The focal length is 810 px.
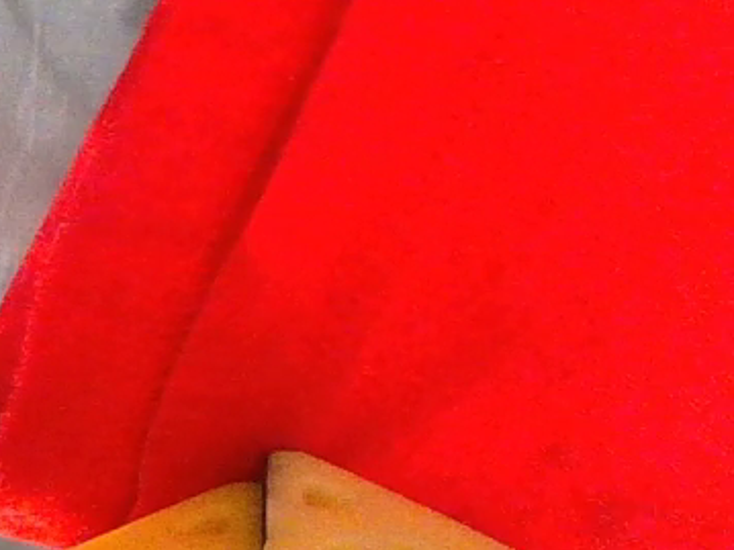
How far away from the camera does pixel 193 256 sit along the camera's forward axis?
8.4 centimetres

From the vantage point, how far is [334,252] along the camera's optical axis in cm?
8.5

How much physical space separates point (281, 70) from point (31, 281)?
0.035 meters

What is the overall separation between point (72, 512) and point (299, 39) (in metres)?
0.057

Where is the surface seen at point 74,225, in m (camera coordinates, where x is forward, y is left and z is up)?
(0.081, 0.030, 0.005)

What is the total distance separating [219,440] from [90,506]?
0.016 metres

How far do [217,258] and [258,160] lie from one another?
1.1 cm

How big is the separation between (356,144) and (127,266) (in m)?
0.027

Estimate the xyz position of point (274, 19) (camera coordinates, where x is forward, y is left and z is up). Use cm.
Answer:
(7.9, 0.9, 2.6)

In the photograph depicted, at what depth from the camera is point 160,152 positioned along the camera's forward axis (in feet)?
0.263

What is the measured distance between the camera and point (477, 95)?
83 mm

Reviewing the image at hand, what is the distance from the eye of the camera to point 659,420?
0.098m

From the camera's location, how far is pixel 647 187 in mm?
90

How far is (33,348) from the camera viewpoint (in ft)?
0.273

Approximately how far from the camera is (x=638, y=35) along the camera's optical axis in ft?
0.278

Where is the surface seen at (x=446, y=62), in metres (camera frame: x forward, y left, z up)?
(0.082, -0.008, 0.022)

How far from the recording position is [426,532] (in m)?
0.077
